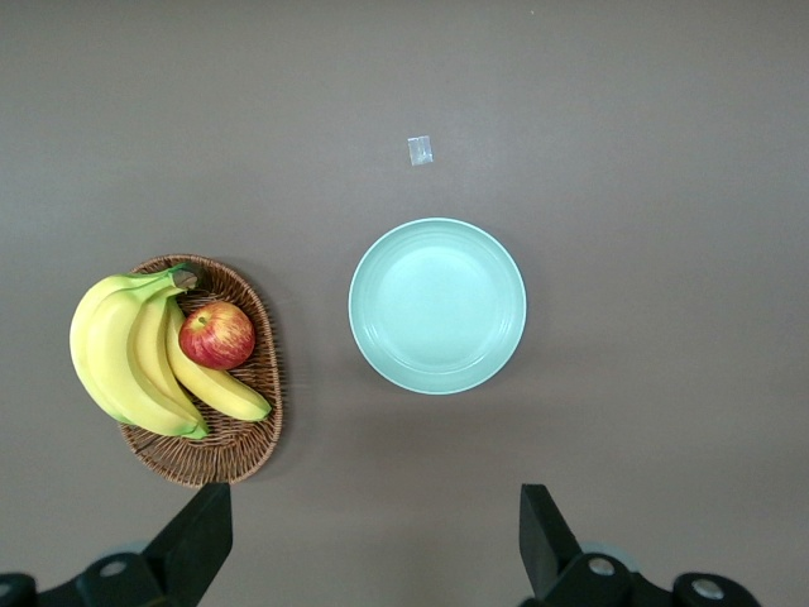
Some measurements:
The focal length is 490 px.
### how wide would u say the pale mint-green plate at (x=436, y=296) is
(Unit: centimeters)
19.5

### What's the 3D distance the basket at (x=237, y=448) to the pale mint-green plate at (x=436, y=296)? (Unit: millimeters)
302

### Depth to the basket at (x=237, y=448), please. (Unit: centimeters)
59.0

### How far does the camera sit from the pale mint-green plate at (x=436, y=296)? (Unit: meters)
0.562

